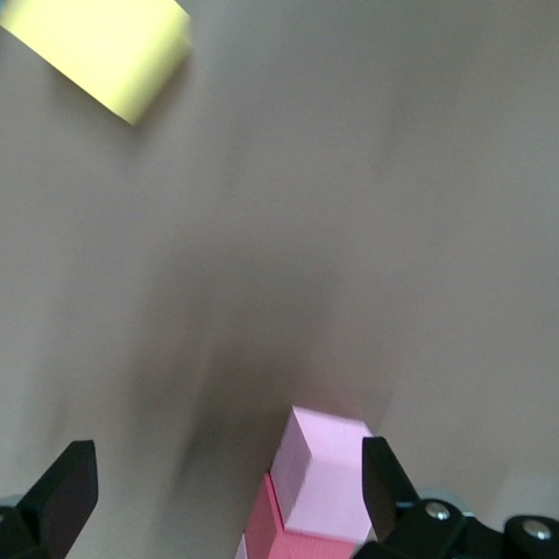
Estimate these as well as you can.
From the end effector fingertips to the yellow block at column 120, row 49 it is 19cm.
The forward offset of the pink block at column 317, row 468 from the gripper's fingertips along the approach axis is 12cm.
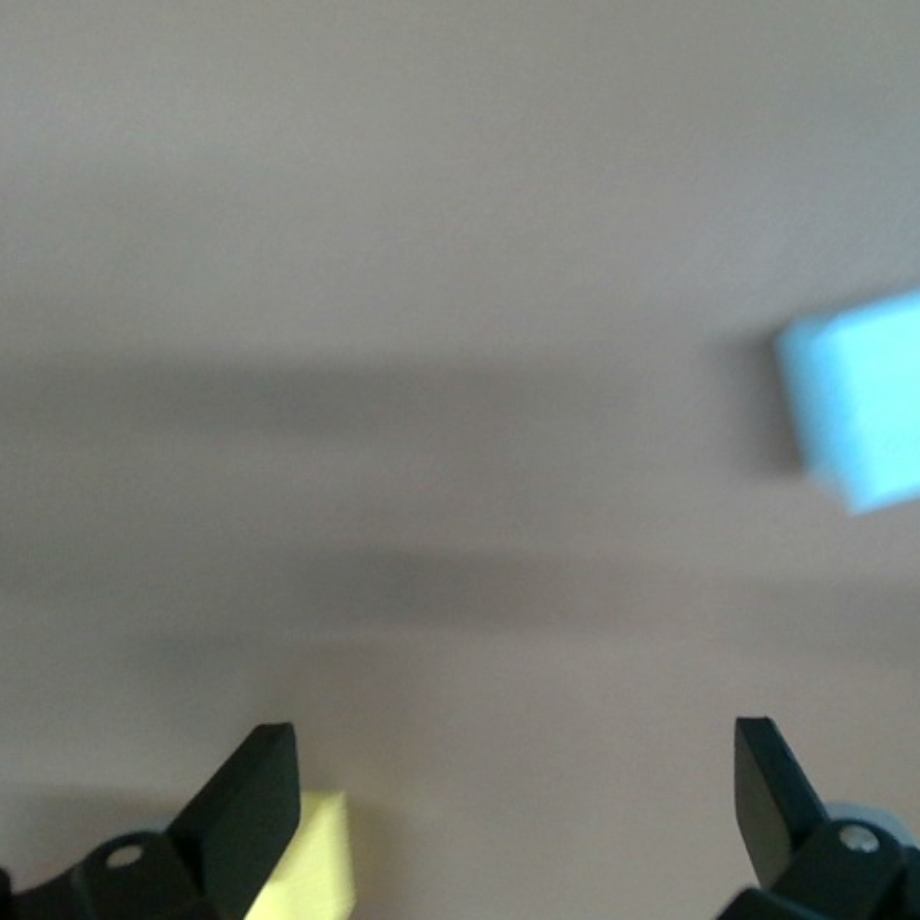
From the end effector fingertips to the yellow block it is 22cm.
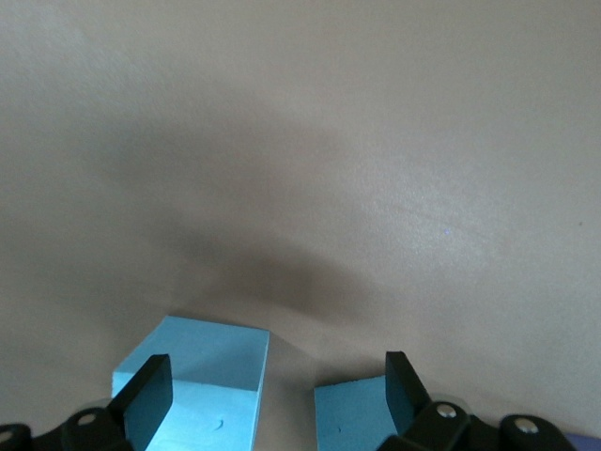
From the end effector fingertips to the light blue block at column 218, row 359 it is 3cm.
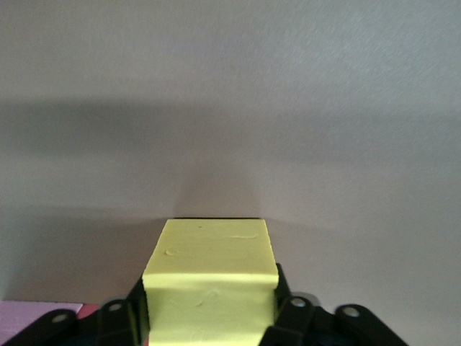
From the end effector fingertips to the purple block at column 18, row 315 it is 16cm.
